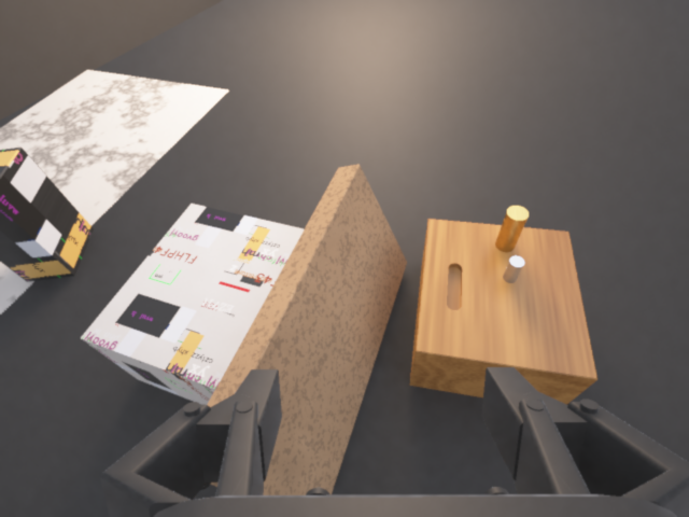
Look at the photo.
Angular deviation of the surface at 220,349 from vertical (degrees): 90
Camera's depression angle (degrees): 52
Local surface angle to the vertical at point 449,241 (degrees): 90
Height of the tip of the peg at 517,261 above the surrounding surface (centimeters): 1.5
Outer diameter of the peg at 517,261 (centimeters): 0.7
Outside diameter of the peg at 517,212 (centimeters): 1.1
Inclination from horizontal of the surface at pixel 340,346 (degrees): 68
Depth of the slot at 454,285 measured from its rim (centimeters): 0.4
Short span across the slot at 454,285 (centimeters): 0.8
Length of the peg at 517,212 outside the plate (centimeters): 2.8
